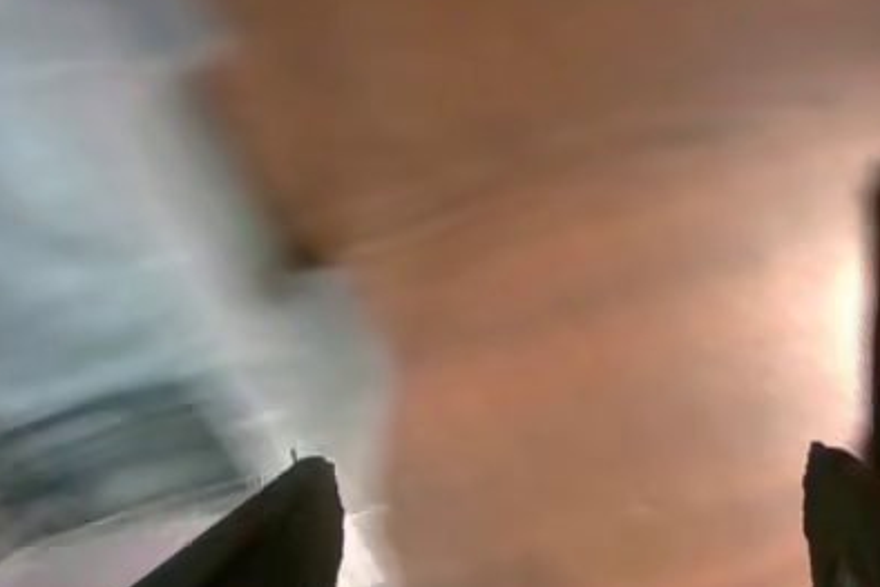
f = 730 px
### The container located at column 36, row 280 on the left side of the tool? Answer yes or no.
yes

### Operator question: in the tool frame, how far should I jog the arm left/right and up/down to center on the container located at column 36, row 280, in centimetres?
left by 23.2 cm, then down by 8.5 cm

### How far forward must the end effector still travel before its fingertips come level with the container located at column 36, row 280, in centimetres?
21.5 cm

